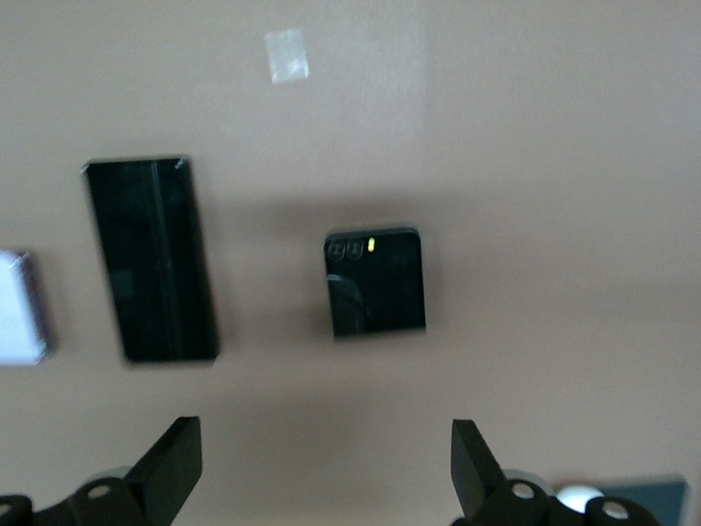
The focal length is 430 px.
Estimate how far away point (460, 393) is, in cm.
36.3
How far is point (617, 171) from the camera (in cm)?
31.1
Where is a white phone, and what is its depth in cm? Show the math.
Location: (19, 306)
Edge pixels: (26, 252), (26, 365)
Apparent size = 365 − 252 = 113 px
Physical size ≈ 9.1 cm
Depth = focal length × physical size ÷ apparent size = 430 × 9.1 ÷ 113 = 34.6 cm
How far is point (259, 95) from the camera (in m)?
0.29
